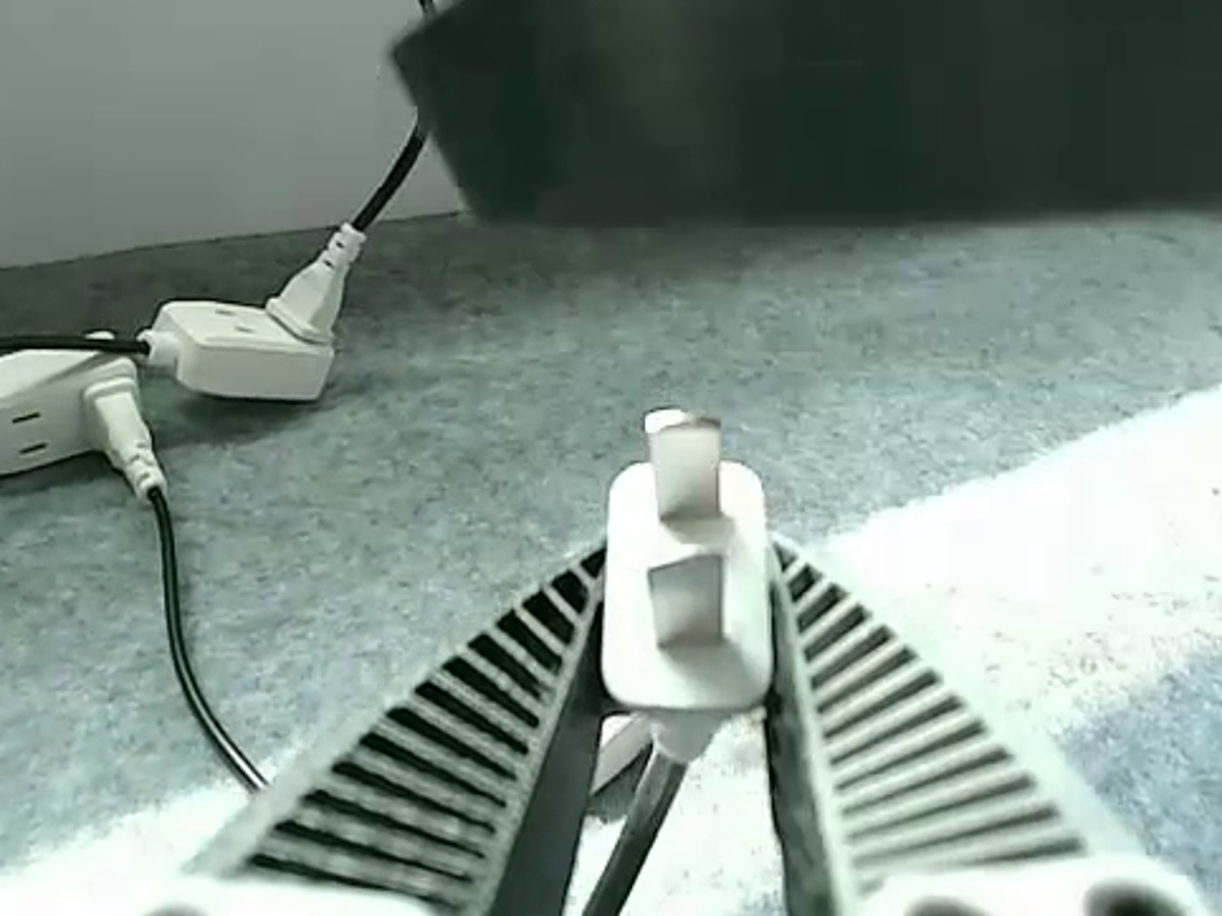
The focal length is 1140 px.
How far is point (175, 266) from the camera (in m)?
0.434
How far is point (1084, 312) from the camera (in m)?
0.526
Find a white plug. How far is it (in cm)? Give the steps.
Location: (686, 649)
Edges: (605, 585), (767, 585)
Span in the image = 767 − 605 = 162 px
True span ≈ 1.7 cm
Distance from the camera = focal length × true span / span in the image = 1140 × 1.7 / 162 = 12.0 cm
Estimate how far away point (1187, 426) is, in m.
0.444
